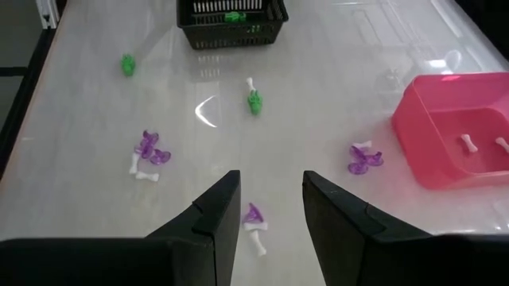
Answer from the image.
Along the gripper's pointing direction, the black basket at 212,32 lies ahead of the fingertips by 30.4 cm.
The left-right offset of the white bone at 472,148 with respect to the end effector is 26.6 cm to the right.
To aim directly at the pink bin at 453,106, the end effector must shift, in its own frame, down.
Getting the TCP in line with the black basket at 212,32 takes 6.9 cm to the left and 7.1 cm up.
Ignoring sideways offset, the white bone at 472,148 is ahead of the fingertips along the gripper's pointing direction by 20.5 cm.
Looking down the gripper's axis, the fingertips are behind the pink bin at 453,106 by 25.2 cm.
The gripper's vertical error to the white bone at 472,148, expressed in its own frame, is 6.6 cm down.
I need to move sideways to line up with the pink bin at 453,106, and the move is 26.4 cm to the right.
